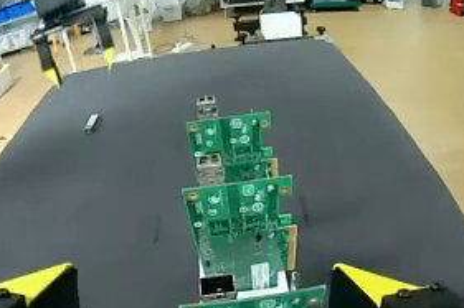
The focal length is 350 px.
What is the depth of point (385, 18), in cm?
316.2
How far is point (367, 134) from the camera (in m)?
0.461
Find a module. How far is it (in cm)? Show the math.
Position in the image: (246, 241)
Endpoints: (196, 241), (296, 229)
Span in the image = √((296 − 196)² + (241 − 229)²) = 101 px
Actual span ≈ 6.7 cm
Depth = focal length × actual span ÷ span in the image = 350 × 6.7 ÷ 101 = 23.2 cm
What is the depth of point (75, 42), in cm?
361.2
